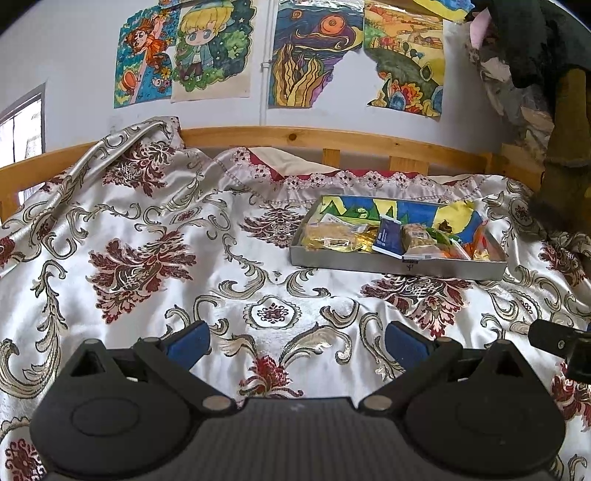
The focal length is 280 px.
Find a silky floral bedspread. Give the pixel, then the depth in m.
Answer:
[148, 252], 0.367 m

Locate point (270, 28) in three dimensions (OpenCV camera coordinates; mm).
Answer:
(-81, -674, 597)

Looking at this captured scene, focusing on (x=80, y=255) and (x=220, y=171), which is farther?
(x=220, y=171)

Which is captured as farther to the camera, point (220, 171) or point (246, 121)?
point (246, 121)

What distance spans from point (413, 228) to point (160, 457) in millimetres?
469

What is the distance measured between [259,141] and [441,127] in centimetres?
56.0

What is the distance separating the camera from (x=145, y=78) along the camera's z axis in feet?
2.161

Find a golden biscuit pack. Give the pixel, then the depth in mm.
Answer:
[338, 239], 399 mm

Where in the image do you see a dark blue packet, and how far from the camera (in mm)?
[390, 239], 409 mm

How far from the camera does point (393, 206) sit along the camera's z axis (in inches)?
23.14

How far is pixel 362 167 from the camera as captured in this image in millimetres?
717

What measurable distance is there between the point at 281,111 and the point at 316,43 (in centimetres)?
24.2

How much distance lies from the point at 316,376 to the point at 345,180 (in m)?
0.509

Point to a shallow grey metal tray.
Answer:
[399, 263]

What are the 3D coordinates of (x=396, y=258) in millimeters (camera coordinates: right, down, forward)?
(140, 1, 374)

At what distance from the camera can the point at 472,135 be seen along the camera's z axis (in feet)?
2.277

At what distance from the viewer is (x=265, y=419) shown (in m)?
0.054

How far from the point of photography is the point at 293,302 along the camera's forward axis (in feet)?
1.099

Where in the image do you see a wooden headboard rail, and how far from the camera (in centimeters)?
(296,137), 69.1 centimeters

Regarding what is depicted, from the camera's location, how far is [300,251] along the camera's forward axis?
1.397ft

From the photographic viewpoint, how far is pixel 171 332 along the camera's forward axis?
233 millimetres

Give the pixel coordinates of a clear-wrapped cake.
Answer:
(419,237)

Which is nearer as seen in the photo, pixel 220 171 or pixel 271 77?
pixel 220 171
